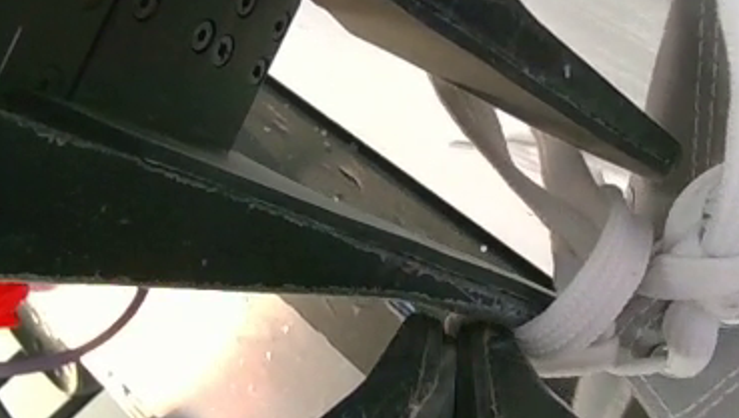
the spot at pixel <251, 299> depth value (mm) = 494
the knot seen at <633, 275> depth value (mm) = 136
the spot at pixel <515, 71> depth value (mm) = 125
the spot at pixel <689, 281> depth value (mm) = 138
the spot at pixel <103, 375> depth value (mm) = 925
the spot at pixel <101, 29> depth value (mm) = 128
